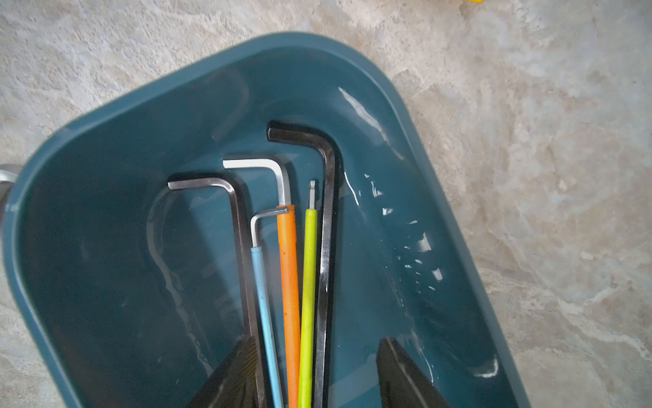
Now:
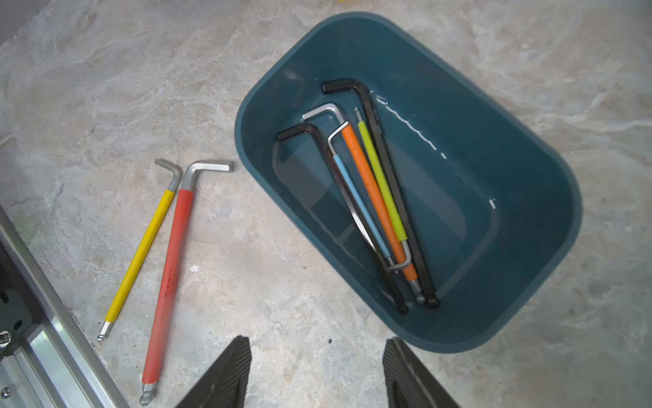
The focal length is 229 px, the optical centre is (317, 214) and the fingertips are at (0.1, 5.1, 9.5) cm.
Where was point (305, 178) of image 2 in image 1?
[199, 260]
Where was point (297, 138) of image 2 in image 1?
[206, 194]
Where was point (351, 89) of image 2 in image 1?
[315, 150]
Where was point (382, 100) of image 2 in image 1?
[353, 187]
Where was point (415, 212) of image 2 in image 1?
[338, 366]
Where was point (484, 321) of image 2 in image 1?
out of view
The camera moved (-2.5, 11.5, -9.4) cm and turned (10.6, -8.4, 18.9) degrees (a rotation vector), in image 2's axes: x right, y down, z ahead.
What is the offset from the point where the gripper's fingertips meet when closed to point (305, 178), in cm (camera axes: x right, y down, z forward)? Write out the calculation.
In image 1: (199, 260)
Lens distortion: small
Without the rotation = (199, 260) rotated by (-10.6, 8.4, -18.9) degrees = (260, 333)
Disparity in y = 333 − 178 = 155 px
Pixels from centre = 333 − 214 = 119 px
Depth = (focal length × move down − pixels from centre × move ahead) / disparity = (229 × 11.5 − 119 × (-9.4)) / 155 = (2633.5 − (-1118.6)) / 155 = 3752.1 / 155 = 24.2 cm
Right of the camera ≈ -1.3 cm
Down from the camera ≈ -3.5 cm
Offset = (right, down, depth) − fingertips = (-1.3, -3.5, 24.2) − (0.1, 5.1, 9.5) = (-1.4, -8.6, 14.7) cm
Between the fingers? no
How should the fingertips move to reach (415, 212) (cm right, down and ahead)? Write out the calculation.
In image 1: (338, 366)
Lens distortion: small
Without the rotation = (338, 366) rotated by (-10.6, 8.4, -18.9) degrees = (445, 420)
Disparity in y = 420 − 212 = 208 px
Pixels from centre = 420 − 214 = 206 px
Depth = (focal length × move down − pixels from centre × move ahead) / disparity = (229 × 11.5 − 206 × (-9.4)) / 208 = (2633.5 − (-1936.4)) / 208 = 4569.9 / 208 = 22.0 cm
Right of the camera = (x − centre x) × depth / focal length = (415 − 317) × 22.0 / 229 = 9.4 cm
Down from the camera = (y − centre y) × depth / focal length = (212 − 214) × 22.0 / 229 = -0.2 cm
Offset = (right, down, depth) − fingertips = (9.4, -0.2, 22.0) − (0.1, 5.1, 9.5) = (9.3, -5.3, 12.5) cm
Between the fingers? no
